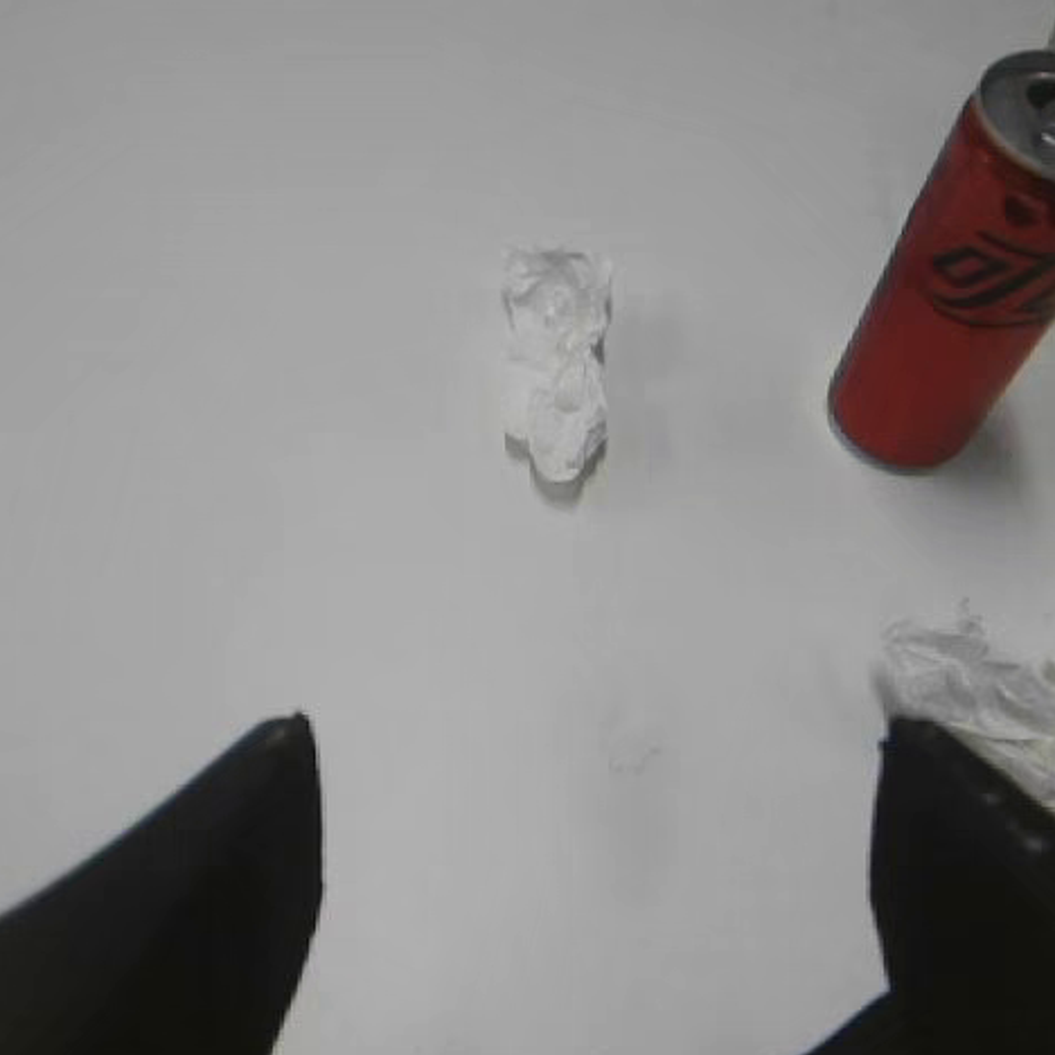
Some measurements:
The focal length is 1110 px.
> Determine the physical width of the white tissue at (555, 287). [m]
around 0.034 m
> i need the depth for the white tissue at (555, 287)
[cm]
around 41.8 cm
